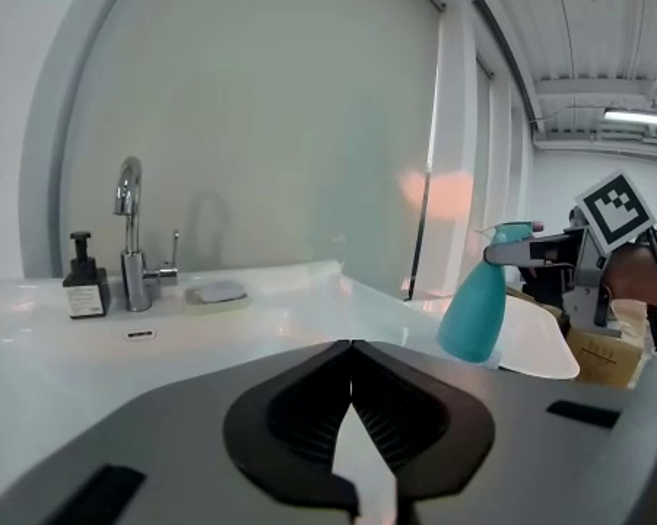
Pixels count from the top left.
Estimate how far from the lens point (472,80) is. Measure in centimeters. 93.5 cm
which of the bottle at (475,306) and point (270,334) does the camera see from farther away Point (270,334)
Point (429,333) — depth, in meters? 0.397 m
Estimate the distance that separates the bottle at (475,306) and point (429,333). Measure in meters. 0.167 m
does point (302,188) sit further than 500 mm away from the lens Yes
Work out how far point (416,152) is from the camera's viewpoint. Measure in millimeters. 1033 mm
